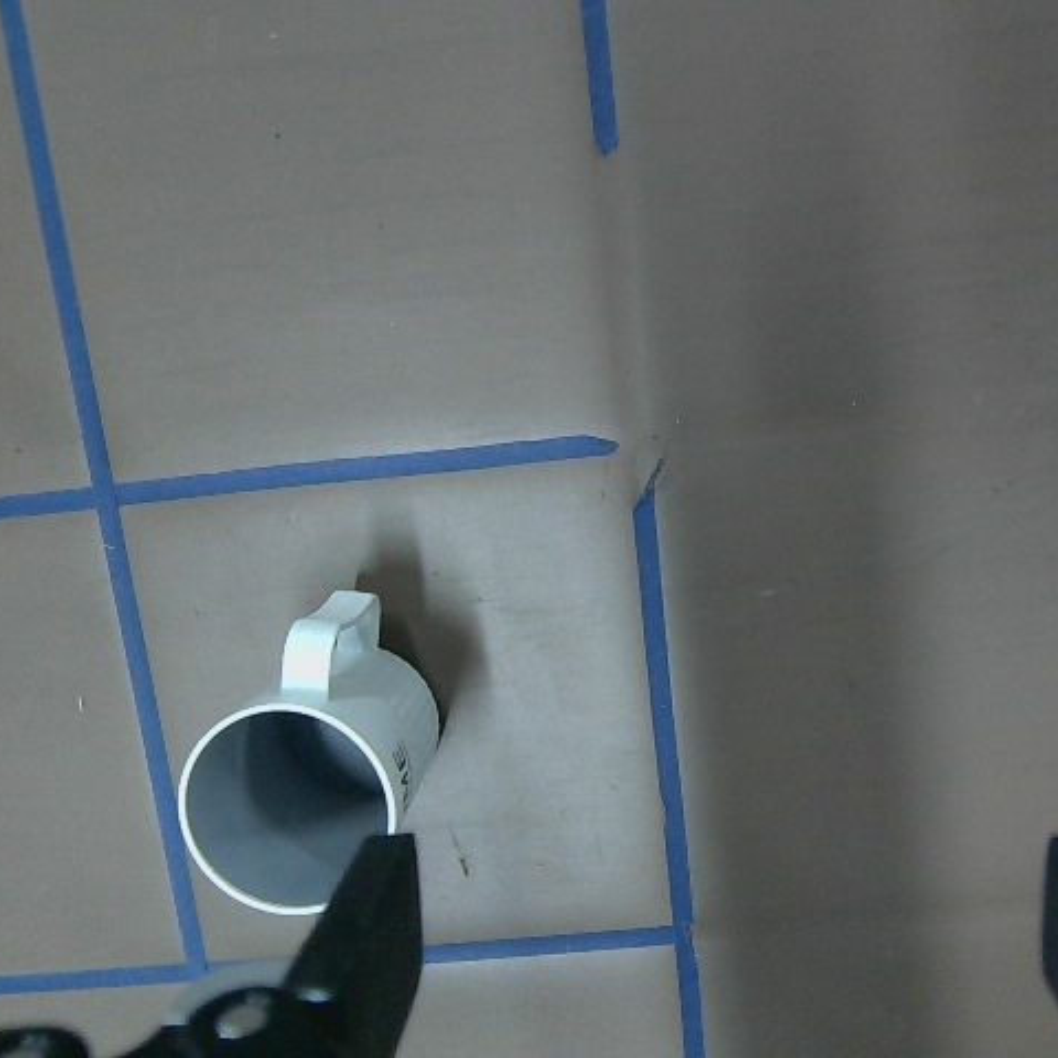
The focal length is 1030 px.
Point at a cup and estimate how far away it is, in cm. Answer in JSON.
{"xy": [314, 770], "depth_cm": 47.3}
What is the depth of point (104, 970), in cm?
50.5
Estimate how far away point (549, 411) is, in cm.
44.6
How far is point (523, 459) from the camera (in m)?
0.451
